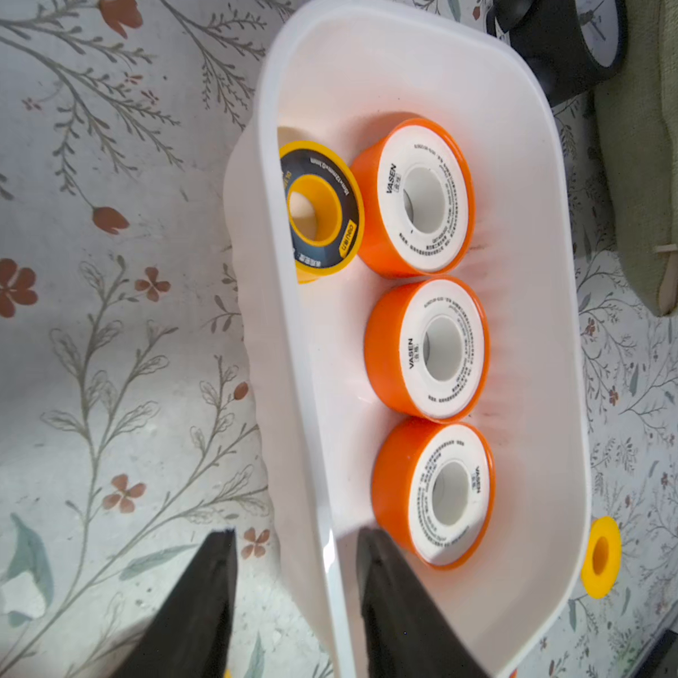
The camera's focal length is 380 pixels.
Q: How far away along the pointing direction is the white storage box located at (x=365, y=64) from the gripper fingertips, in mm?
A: Approximately 121 millimeters.
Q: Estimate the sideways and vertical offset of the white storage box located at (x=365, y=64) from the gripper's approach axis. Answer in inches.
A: Move 0.9 inches to the right and 4.3 inches up.
